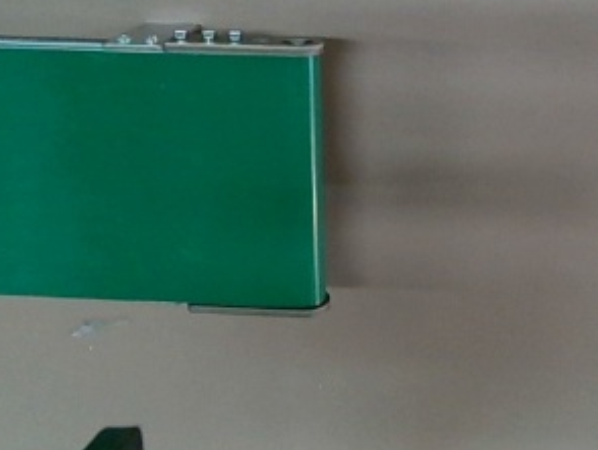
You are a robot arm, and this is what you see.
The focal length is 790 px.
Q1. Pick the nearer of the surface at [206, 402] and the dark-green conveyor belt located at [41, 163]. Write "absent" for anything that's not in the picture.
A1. The dark-green conveyor belt located at [41, 163], it seems.

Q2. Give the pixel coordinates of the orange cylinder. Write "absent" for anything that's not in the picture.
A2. absent

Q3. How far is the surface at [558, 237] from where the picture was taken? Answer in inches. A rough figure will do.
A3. It's 20 in away.

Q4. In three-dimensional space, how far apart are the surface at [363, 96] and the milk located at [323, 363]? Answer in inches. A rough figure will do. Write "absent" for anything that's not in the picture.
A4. absent

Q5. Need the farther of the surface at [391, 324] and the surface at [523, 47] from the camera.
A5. Looks like the surface at [391, 324].

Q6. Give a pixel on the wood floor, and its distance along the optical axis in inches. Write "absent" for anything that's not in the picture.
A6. absent

